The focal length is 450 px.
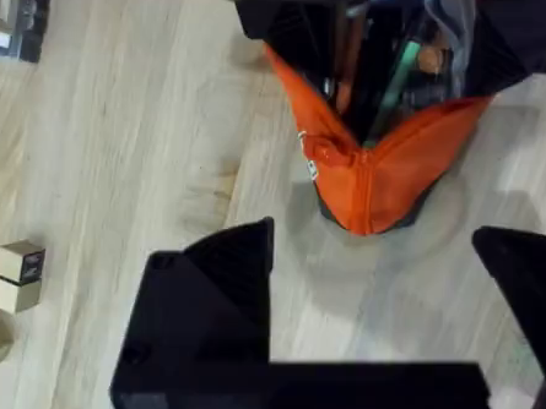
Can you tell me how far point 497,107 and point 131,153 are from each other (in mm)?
318

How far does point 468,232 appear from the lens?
13.99 inches

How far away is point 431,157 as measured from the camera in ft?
1.004

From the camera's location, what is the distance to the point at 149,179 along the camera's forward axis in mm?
424

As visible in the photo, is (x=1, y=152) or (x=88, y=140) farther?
(x=1, y=152)

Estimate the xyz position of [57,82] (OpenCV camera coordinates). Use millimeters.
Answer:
(-212, -120, 442)

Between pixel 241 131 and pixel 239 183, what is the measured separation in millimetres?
46

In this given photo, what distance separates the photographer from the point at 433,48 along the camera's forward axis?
0.326 meters

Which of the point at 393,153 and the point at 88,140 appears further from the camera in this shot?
the point at 88,140

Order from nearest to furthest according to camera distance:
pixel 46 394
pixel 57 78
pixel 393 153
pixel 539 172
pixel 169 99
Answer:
pixel 393 153
pixel 539 172
pixel 169 99
pixel 57 78
pixel 46 394

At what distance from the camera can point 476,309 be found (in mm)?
358

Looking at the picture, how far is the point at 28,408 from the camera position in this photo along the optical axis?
0.487 m

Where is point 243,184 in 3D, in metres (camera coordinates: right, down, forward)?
(-0.026, -0.018, 0.400)

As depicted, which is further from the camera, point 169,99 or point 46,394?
point 46,394

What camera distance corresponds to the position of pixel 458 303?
0.362 metres

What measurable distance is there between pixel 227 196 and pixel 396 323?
0.602ft

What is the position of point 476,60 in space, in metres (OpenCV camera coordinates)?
(0.113, -0.080, 0.249)

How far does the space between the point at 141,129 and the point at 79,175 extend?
84 millimetres

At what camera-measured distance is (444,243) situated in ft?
1.183

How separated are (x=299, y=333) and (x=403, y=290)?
99mm

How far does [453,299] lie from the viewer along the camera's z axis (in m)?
0.362

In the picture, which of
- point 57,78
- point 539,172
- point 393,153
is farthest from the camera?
point 57,78

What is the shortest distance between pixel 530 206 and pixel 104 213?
37.6 cm
